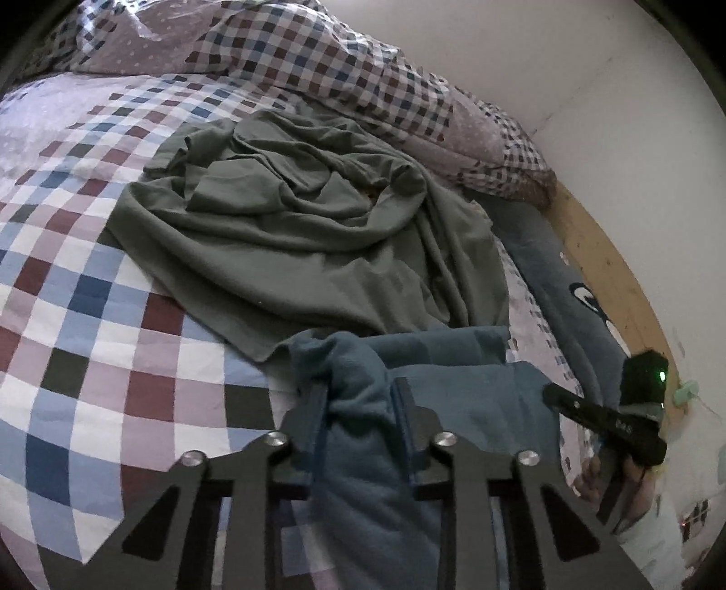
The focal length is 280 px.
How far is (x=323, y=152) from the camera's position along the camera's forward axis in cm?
28.4

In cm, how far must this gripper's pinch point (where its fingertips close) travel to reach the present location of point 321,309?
5.9

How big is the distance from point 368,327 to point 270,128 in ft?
1.02

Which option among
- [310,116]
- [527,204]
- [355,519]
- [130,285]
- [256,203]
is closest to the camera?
[355,519]

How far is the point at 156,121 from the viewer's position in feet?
0.63

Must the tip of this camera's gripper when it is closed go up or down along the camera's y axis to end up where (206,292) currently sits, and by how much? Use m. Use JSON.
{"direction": "up", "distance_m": 0.048}

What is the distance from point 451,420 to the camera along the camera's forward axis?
0.15 metres

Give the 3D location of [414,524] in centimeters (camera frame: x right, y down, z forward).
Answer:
(2.5, 9.2, 9.6)

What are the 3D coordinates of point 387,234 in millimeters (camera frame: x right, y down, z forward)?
(27, -73, 245)

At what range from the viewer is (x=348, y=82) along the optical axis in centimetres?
44.9

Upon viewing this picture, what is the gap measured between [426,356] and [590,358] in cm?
68.8

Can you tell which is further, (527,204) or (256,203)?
(527,204)

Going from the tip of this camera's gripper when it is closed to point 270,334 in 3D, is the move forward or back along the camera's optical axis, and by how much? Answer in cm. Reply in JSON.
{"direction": "forward", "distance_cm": 2.6}

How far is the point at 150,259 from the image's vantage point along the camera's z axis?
13.2 centimetres

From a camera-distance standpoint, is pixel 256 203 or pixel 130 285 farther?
pixel 256 203

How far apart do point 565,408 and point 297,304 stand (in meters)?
0.26

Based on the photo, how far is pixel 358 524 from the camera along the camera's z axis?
0.09 meters

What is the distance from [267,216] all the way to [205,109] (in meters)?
0.24

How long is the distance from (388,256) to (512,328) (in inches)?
13.86

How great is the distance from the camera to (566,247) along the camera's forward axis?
90.4cm

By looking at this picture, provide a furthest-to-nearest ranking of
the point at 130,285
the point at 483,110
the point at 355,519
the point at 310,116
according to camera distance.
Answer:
the point at 483,110, the point at 310,116, the point at 130,285, the point at 355,519

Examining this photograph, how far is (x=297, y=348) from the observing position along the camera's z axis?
0.447 feet

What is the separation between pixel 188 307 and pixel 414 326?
159mm

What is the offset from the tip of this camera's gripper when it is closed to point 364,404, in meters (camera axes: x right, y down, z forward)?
(0.003, 0.004, -0.015)

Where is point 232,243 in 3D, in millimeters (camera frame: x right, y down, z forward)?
(-89, -50, 179)

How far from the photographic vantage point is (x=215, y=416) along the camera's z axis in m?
0.11

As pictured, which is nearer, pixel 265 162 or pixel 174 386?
pixel 174 386
